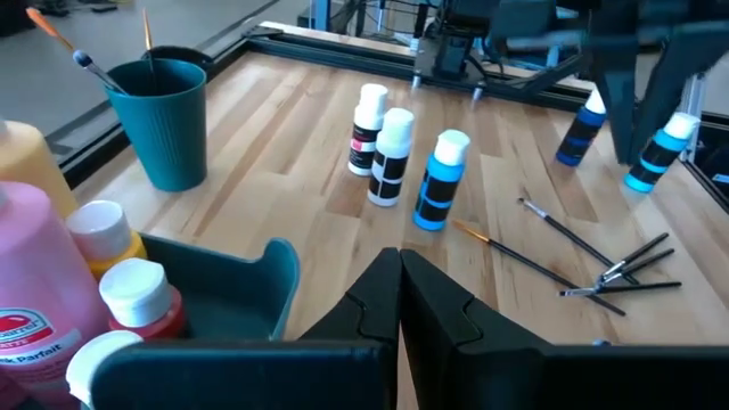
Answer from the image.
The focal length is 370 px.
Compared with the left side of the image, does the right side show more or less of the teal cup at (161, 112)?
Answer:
Less.
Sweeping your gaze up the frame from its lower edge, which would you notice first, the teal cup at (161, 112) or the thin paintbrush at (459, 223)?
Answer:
The thin paintbrush.
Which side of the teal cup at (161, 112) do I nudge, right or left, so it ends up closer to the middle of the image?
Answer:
Left.
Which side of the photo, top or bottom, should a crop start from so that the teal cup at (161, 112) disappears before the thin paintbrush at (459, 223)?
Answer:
Top.
